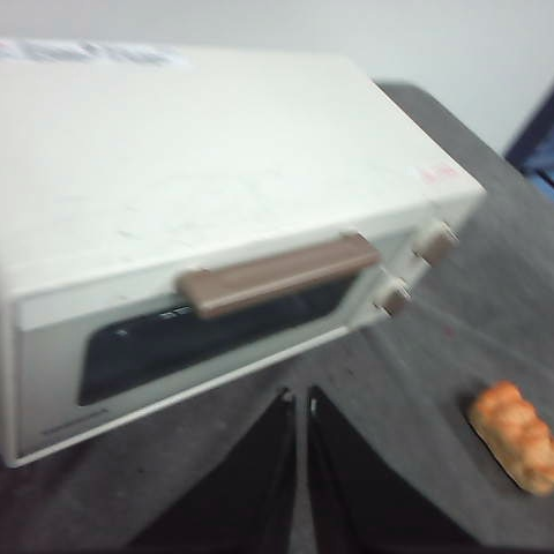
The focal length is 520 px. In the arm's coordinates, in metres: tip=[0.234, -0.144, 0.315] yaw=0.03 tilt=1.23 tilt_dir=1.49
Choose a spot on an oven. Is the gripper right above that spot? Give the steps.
Oven: at (191, 221)
Spot straight below the gripper: below the picture
Error right in the picture ~ -0.039 m
Error up in the picture ~ 0.160 m
Picture right, in the arm's axes = (cos(yaw), sin(yaw)) = (cos(0.03), sin(0.03)) = (1.000, 0.030)
Picture up, in the arm's axes = (-sin(yaw), cos(yaw)) = (-0.030, 1.000)
Move = error right * picture right + error up * picture up = -0.039 * (1.000, 0.030) + 0.160 * (-0.030, 1.000) = (-0.044, 0.159) m
Target = tip + move = (0.234, -0.144) + (-0.044, 0.159) = (0.190, 0.015) m
Distance to move = sqrt((-0.044)**2 + 0.159**2) = 0.165 m
Lined up (within 0.02 m)? 0.165 >= 0.02, so no
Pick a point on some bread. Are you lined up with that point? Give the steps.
Bread: at (523, 439)
Spot straight below the gripper: below the picture
Error right in the picture ~ 0.291 m
Error up in the picture ~ 0.193 m
Picture right, in the arm's axes = (cos(yaw), sin(yaw)) = (cos(0.03), sin(0.03)) = (1.000, 0.030)
Picture up, in the arm's axes = (-sin(yaw), cos(yaw)) = (-0.030, 1.000)
Move = error right * picture right + error up * picture up = 0.291 * (1.000, 0.030) + 0.193 * (-0.030, 1.000) = (0.285, 0.202) m
Target = tip + move = (0.234, -0.144) + (0.285, 0.202) = (0.519, 0.058) m
Distance to move = sqrt(0.285**2 + 0.202**2) = 0.349 m
Lined up (within 0.02 m)? 0.349 >= 0.02, so no
